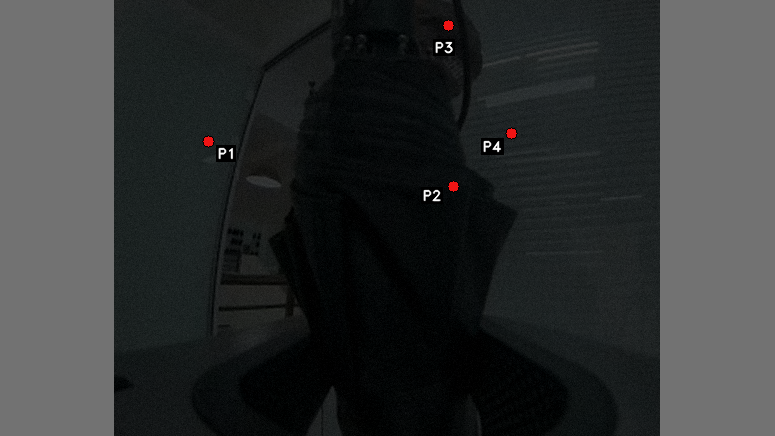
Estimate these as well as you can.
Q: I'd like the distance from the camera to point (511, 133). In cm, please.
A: approximately 49.1 cm
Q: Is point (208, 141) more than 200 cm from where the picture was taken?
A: no
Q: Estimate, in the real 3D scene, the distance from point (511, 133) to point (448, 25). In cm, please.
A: approximately 30.6 cm
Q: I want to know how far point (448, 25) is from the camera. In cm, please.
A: approximately 26.3 cm
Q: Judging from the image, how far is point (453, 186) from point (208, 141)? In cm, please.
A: approximately 148.9 cm
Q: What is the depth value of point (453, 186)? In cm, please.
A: approximately 7.4 cm
